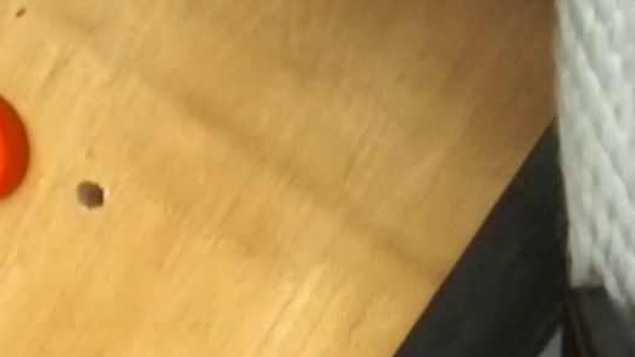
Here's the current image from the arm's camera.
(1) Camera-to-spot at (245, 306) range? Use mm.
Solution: 284 millimeters
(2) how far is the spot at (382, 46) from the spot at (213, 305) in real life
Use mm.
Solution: 98 millimeters
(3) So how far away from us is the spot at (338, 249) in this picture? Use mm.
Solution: 269 millimeters
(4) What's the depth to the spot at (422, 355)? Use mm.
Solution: 204 millimeters
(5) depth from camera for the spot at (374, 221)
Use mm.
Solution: 263 millimeters
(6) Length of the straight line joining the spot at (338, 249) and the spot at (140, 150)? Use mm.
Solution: 68 millimeters
